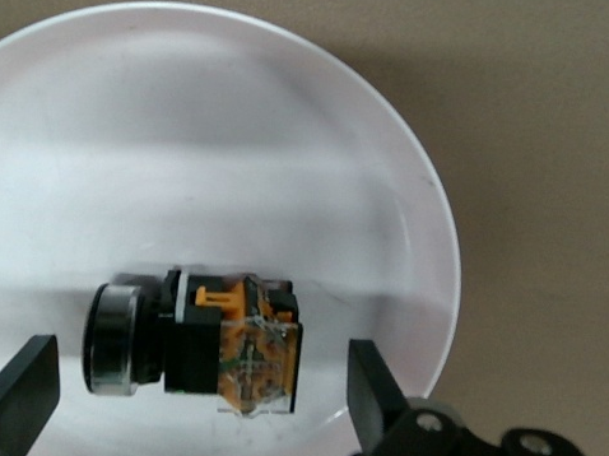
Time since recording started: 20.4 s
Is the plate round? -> Yes, the plate is round.
Distance from the end of the fingers to the point seen at x=200, y=348, please. Measure in mm. -> approx. 16mm
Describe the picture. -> A black and orange electrical part with a round silver-rimmed end lies on a white plate on a brown surface, with dark gripper fingers at the lower edge.
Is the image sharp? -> No, the image is somewhat soft and grainy.
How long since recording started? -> 20.4 seconds
